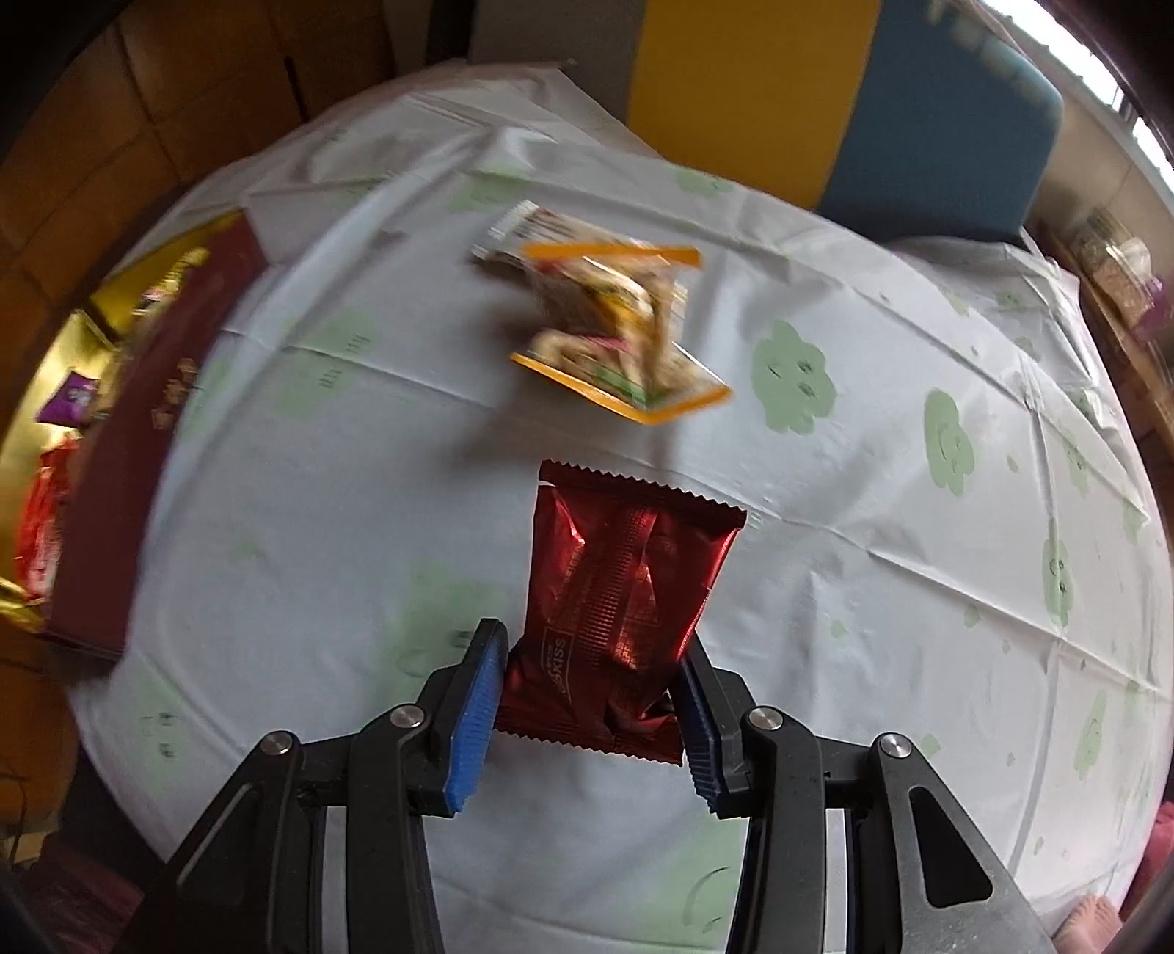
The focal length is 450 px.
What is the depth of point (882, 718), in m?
0.13
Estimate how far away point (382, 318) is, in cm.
19.0
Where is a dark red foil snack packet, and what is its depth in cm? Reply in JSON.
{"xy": [621, 595], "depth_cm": 10.2}
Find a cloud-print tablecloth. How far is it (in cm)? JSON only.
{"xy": [881, 514], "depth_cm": 16.4}
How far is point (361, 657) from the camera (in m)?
0.14
